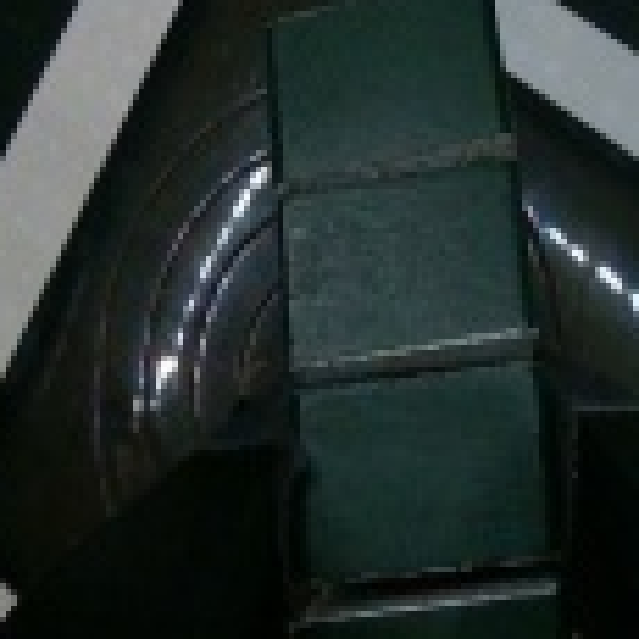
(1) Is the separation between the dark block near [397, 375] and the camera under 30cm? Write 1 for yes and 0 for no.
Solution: 1
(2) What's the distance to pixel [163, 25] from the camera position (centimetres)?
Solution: 19.0cm.
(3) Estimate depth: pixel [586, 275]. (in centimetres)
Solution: Estimated at 16.7cm.
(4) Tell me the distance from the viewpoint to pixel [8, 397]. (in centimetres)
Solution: Maybe 18.7cm.
